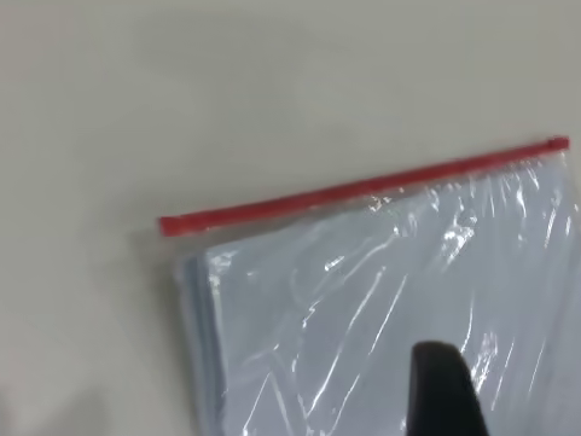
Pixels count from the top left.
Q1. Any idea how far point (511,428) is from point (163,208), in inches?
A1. Close to 9.6 in.

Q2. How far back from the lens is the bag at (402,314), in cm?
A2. Roughly 42.0 cm from the viewpoint.

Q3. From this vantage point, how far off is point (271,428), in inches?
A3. Roughly 14.9 in from the viewpoint.

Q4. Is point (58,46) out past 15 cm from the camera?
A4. Yes

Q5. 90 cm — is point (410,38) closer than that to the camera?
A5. Yes

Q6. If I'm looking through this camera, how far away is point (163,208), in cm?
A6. The camera is 37.2 cm from point (163,208).

